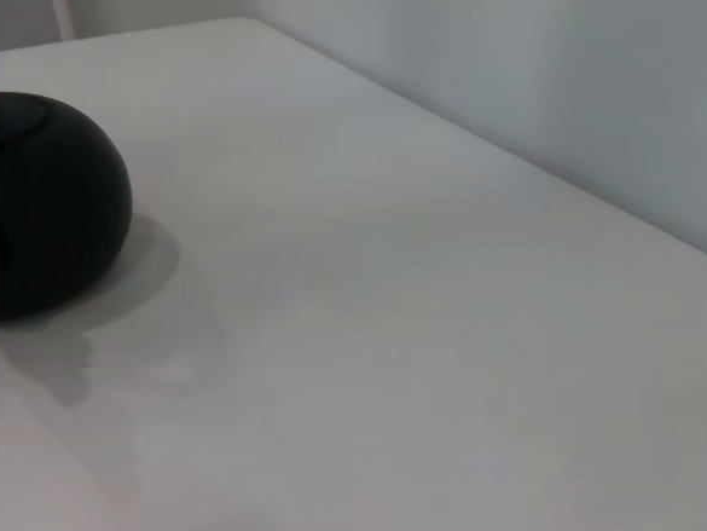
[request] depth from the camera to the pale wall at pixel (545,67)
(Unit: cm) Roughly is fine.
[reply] Around 44 centimeters.
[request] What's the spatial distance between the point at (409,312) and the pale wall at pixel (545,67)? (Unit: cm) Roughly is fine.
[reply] Around 19 centimeters.
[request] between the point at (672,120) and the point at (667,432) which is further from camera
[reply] The point at (672,120).
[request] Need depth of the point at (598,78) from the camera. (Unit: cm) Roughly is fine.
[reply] Around 41 centimeters.
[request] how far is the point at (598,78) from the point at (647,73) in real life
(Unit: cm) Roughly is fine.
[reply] Around 3 centimeters.
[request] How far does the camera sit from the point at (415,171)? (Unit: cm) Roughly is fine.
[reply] Around 47 centimeters.
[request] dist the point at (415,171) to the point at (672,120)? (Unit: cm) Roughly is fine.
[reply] Around 15 centimeters.
